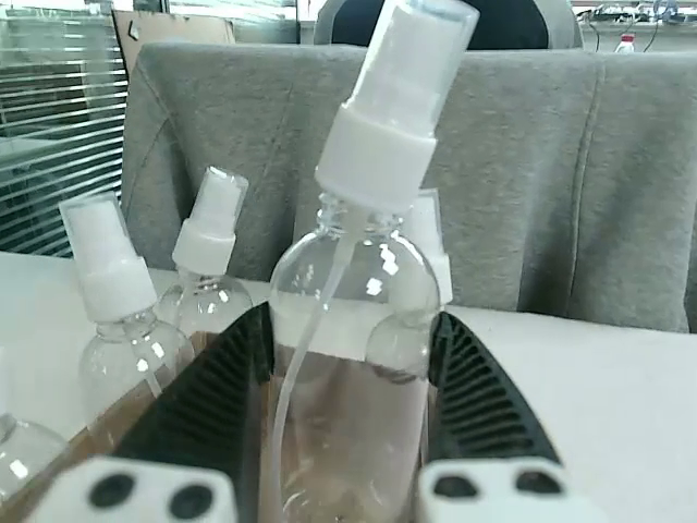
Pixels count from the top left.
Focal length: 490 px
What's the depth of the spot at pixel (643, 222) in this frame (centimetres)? approximately 31.5cm
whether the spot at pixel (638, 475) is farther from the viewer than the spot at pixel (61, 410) nope
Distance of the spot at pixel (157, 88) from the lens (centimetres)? approximately 38.8cm
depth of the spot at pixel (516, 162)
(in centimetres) approximately 31.5cm
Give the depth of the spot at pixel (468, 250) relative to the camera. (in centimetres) approximately 34.7cm
